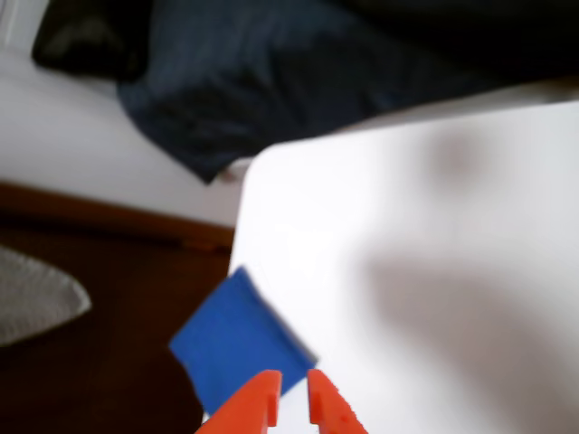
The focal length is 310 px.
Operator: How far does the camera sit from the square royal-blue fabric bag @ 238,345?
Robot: 22.3 cm
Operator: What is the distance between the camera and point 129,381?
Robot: 49.8 cm
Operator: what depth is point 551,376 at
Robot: 13.2 cm
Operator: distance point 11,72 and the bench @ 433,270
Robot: 70.0 cm
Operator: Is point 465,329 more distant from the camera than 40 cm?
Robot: nope
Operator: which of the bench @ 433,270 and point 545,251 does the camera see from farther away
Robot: the bench @ 433,270
